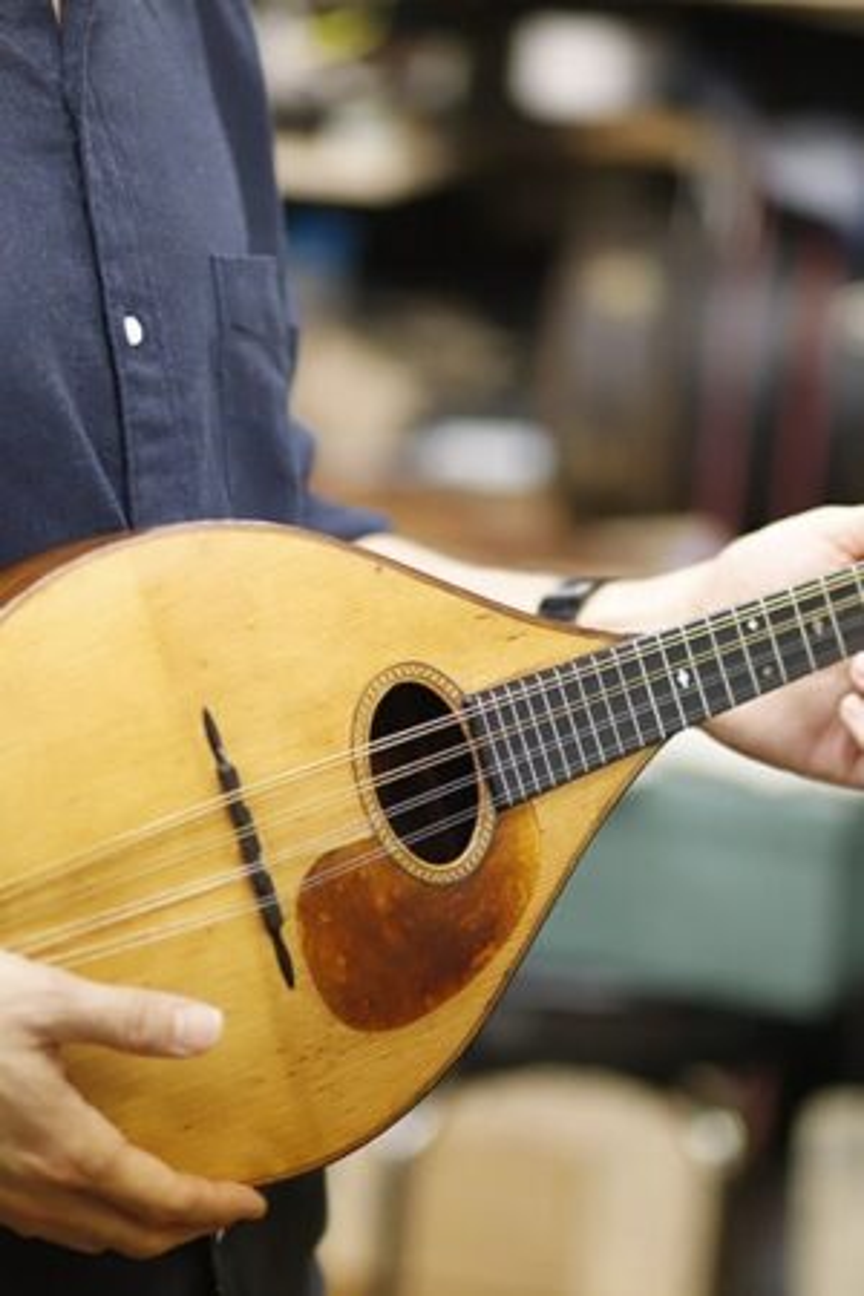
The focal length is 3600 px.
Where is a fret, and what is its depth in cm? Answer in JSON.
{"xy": [516, 747], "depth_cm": 126.2}
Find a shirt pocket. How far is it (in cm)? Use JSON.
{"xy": [254, 384], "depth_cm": 132.3}
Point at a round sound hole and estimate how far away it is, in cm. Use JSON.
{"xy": [424, 773], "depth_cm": 126.3}
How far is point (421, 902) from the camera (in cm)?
123.7
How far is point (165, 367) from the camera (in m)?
1.254
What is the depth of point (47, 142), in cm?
122.8
